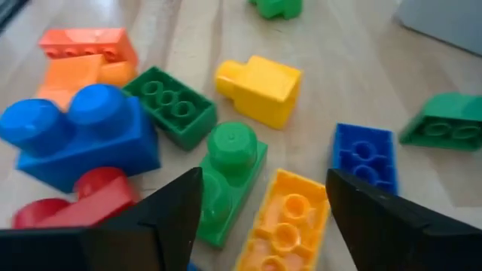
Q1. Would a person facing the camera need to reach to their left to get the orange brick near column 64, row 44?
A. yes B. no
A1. B

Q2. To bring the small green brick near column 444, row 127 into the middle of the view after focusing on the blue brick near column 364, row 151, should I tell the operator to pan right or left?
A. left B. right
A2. B

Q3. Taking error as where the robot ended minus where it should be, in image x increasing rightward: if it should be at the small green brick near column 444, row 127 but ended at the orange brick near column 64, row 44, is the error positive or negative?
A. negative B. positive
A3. A

